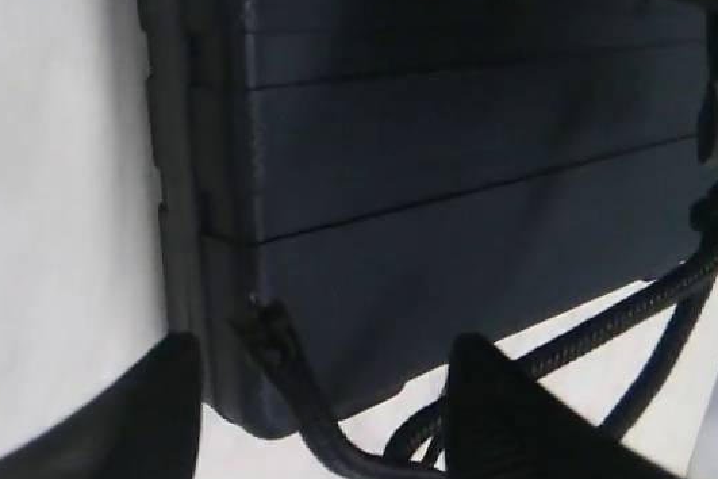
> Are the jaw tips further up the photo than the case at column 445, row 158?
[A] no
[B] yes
[A]
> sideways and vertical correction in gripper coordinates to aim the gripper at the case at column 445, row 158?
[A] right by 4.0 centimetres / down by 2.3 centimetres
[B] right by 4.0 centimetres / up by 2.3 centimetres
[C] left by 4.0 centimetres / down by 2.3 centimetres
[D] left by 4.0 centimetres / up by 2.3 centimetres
[B]
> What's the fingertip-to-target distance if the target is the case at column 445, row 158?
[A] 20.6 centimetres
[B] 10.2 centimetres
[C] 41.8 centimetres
[B]
